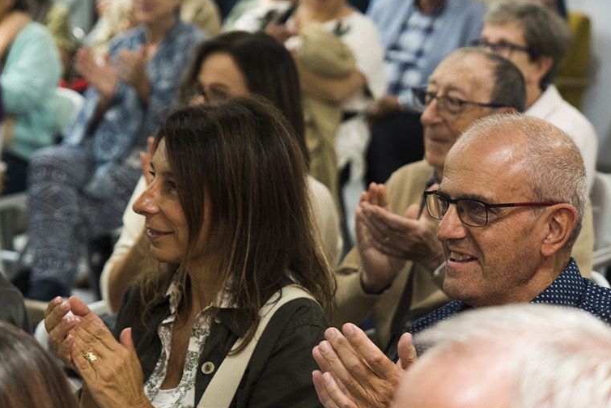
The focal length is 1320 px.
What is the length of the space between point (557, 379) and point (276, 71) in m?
2.57

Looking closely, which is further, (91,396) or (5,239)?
(5,239)

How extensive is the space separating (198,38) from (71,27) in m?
2.43

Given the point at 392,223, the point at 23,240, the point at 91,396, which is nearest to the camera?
the point at 91,396

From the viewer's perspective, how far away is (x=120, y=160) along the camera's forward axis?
5.17 meters

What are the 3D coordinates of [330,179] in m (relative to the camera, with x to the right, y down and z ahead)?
(0.09, -0.08, 4.52)

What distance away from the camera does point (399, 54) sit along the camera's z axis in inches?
228

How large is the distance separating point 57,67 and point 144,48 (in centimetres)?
54

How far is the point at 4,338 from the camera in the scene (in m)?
1.58

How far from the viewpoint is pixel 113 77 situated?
522 centimetres

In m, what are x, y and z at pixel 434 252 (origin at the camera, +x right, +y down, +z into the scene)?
(0.29, 0.11, 2.93)

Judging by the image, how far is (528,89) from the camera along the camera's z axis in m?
4.22

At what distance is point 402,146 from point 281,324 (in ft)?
9.46

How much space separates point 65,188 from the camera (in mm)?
5179

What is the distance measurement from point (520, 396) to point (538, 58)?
323 centimetres

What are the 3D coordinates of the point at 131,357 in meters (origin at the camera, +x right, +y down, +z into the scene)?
(-0.27, 0.24, 2.12)

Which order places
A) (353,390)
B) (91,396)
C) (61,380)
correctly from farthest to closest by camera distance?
(91,396)
(353,390)
(61,380)

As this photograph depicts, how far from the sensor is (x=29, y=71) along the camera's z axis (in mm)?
5699

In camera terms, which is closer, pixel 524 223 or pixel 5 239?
pixel 524 223

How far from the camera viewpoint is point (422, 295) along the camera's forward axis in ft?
10.8

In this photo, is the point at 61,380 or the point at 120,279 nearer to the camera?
the point at 61,380

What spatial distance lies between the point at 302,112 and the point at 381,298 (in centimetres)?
81

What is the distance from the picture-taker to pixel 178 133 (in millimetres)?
2373
